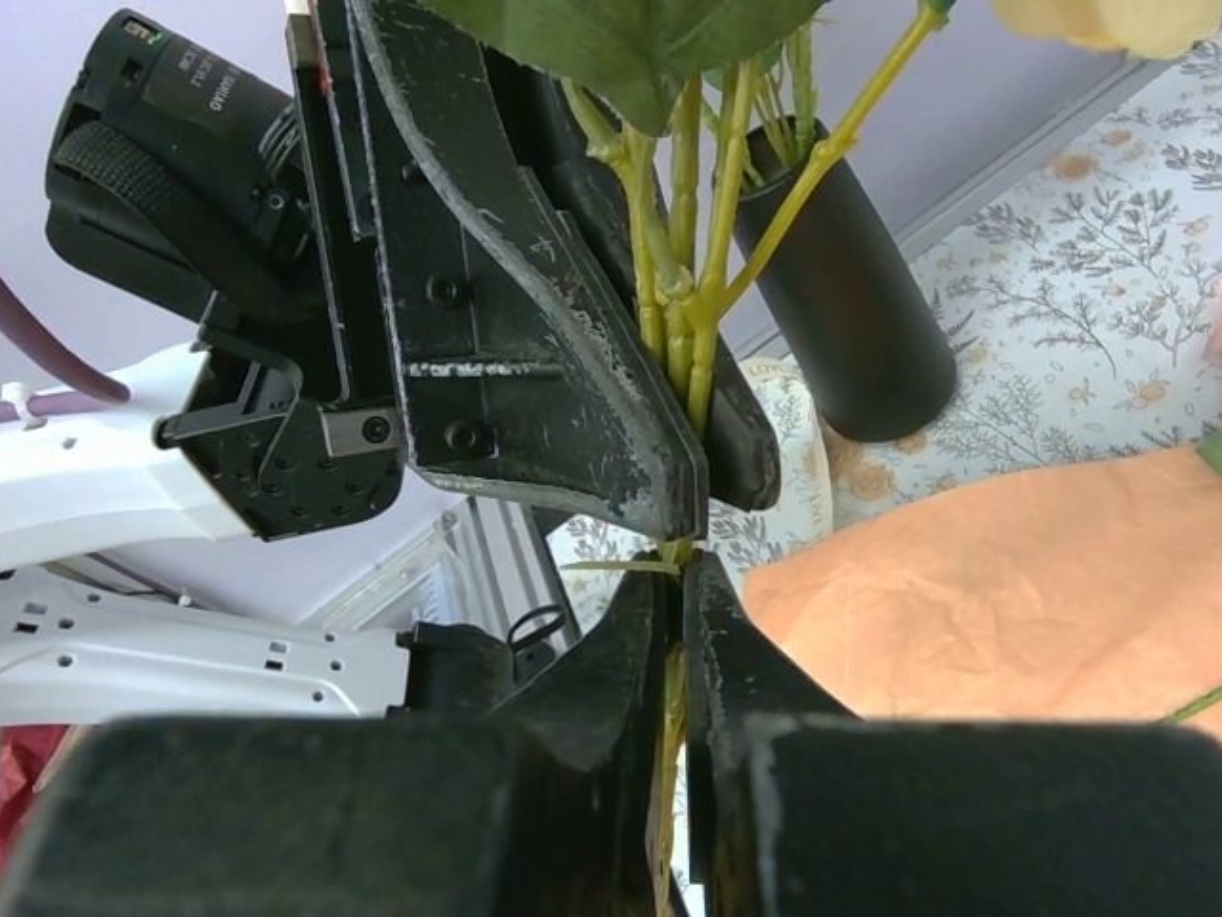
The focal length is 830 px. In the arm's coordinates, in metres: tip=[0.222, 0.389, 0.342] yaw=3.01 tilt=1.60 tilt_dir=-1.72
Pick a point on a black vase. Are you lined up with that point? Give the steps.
Black vase: pixel (844, 300)
Where the gripper would land if it went straight down: (677, 569)
Gap right in the image ≈ -0.001 m
Gap up in the image ≈ 0.310 m
Image right, in the arm's axes = (cos(yaw), sin(yaw)) = (cos(3.01), sin(3.01)) = (-0.991, 0.131)
Image up, in the arm's axes = (-sin(yaw), cos(yaw)) = (-0.131, -0.991)
Move = gap right × image right + gap up × image up = -0.001 × (-0.991, 0.131) + 0.310 × (-0.131, -0.991) = (-0.040, -0.307) m
Goal = tip + move = (0.222, 0.389) + (-0.040, -0.307) = (0.182, 0.082) m
Length of the move = √((-0.040)² + (-0.307)²) = 0.310 m
Lined up (within 0.02 m)? 0.310 ≥ 0.02, so no
